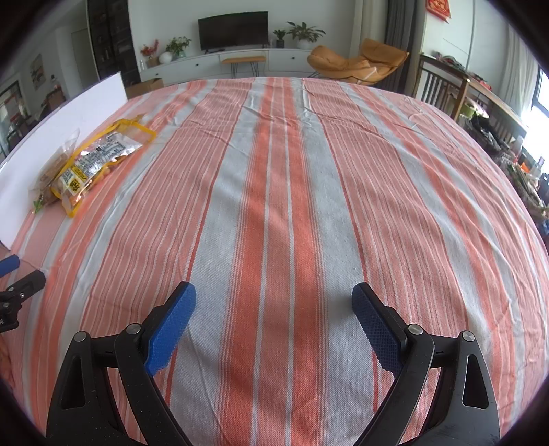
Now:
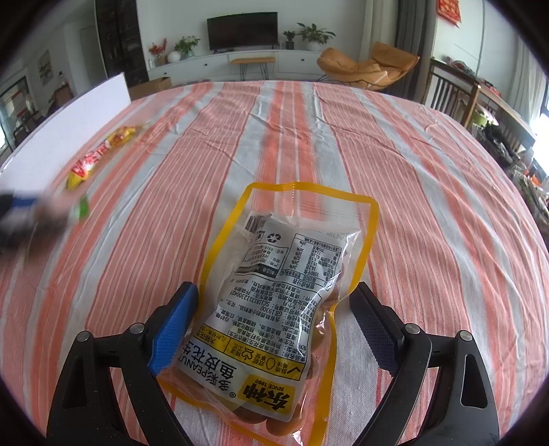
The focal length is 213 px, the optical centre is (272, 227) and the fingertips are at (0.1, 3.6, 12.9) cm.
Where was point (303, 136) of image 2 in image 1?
[292, 123]
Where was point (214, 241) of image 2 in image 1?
[214, 210]
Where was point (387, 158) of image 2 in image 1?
[369, 140]
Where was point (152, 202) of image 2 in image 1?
[155, 183]
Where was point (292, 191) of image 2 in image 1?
[283, 167]
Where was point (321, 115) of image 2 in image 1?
[309, 106]
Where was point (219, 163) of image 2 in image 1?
[216, 148]
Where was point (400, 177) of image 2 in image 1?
[381, 156]
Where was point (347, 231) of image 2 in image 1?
[332, 198]
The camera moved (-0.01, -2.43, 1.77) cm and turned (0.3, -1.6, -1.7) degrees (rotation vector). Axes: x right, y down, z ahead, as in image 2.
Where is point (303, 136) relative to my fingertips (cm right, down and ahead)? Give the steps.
In image 1: (292, 123)
Lens distortion: too large to triangulate
Depth ≈ 22.9 cm
Right of the camera ≈ 3.6 cm
Down from the camera ≈ -10.7 cm
Offset = (right, down, depth) − fingertips = (3.6, -10.7, 22.9) − (0.1, 3.6, 12.9) = (3.5, -14.3, 10.0) cm
Would the fingertips close on that exact spot? no
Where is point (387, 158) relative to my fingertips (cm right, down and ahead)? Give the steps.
In image 1: (369, 140)
Lens distortion: too large to triangulate
Depth ≈ 20.5 cm
Right of the camera ≈ 13.0 cm
Down from the camera ≈ -7.8 cm
Offset = (right, down, depth) − fingertips = (13.0, -7.8, 20.5) − (0.1, 3.6, 12.9) = (12.9, -11.4, 7.6) cm
Would the fingertips close on that exact spot? no
